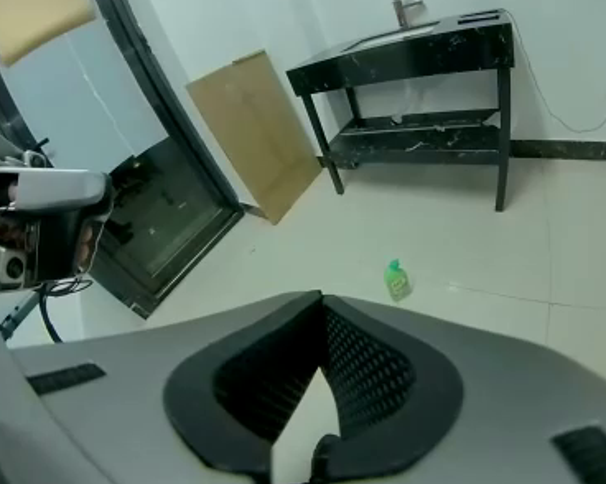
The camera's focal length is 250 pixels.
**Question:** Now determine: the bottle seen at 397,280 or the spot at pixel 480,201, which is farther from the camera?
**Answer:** the spot at pixel 480,201

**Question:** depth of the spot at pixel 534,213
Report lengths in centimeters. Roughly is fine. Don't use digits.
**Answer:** eighty-eight centimetres

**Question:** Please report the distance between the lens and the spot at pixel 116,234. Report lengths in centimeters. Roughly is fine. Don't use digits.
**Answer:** one hundred thirty-two centimetres

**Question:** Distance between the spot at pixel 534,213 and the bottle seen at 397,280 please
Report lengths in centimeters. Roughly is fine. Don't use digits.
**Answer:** seventy-five centimetres

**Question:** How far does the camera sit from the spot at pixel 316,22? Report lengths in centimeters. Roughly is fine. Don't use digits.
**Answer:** one hundred ten centimetres

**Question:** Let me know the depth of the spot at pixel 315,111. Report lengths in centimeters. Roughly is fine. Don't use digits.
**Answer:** one hundred sixteen centimetres

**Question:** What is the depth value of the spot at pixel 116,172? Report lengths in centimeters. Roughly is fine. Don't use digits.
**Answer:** one hundred twenty-two centimetres

